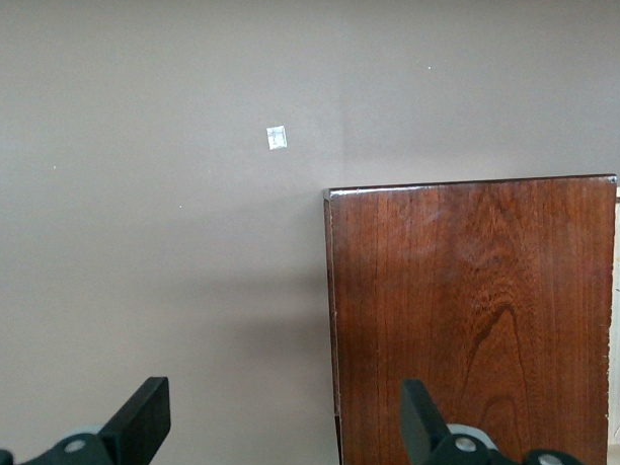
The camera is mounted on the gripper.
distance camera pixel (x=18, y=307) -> Roughly 56.8 centimeters.
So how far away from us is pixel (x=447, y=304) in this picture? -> That's 35.6 centimeters.
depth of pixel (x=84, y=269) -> Looks like 56.3 centimeters.
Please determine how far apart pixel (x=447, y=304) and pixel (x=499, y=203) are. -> Straight line: 10.2 centimeters.
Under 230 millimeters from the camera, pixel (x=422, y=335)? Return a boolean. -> False
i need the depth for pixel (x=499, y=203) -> Pixel (x=499, y=203) sits about 34.7 centimeters away.
